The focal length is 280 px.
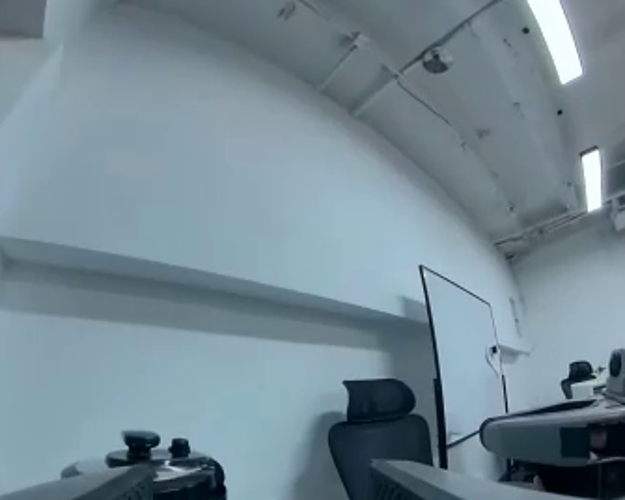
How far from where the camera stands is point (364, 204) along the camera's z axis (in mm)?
1600

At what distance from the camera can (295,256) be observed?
3.463 feet

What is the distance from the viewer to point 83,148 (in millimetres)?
687

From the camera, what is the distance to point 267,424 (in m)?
0.84

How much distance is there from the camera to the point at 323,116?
70.12 inches

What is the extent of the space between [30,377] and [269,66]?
6.328 ft

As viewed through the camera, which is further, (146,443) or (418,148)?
(418,148)

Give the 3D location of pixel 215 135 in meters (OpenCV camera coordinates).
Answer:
(-0.357, -0.459, 1.069)

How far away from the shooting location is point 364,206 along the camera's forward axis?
159.1 cm

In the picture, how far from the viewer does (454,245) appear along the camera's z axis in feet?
8.20

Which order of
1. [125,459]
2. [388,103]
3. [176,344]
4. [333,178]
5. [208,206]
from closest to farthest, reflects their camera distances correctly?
[125,459] < [176,344] < [208,206] < [333,178] < [388,103]

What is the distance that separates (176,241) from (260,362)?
512mm

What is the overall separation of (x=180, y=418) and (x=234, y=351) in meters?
0.29

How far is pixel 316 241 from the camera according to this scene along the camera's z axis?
3.854 feet

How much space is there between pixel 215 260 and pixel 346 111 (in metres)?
1.71

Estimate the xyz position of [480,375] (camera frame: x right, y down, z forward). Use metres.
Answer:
(1.049, 0.697, 1.517)

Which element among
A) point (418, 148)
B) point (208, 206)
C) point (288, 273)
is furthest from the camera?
point (418, 148)

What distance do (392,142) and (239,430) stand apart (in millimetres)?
2434

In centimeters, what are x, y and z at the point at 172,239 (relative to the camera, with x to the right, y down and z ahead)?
(-39.2, -4.3, 75.3)

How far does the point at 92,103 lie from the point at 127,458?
1062 millimetres

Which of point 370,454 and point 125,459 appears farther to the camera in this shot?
point 370,454

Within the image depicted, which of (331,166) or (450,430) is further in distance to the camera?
(331,166)

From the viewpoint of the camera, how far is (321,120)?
1.73 metres
